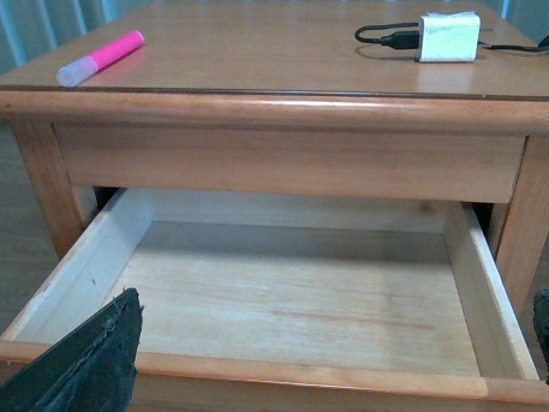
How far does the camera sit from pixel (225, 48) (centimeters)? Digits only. 45.4
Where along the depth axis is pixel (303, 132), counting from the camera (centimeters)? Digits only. 36.1
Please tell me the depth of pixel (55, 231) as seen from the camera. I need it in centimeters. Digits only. 45.4
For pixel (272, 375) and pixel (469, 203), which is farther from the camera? pixel (469, 203)
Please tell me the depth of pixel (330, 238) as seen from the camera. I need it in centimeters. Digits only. 52.4
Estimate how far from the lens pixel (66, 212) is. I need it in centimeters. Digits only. 43.9
